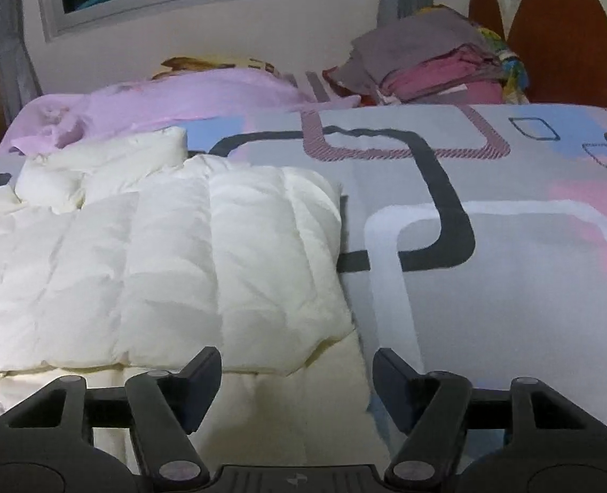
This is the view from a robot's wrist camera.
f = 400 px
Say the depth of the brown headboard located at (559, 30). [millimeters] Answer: around 965 millimeters
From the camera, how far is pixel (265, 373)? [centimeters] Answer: around 20.6 centimeters
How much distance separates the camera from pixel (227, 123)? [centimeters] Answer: around 52.3 centimeters
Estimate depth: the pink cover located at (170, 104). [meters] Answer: around 0.698 meters
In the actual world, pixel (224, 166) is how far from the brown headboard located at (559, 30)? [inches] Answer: around 50.3 inches
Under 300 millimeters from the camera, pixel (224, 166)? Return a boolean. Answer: false
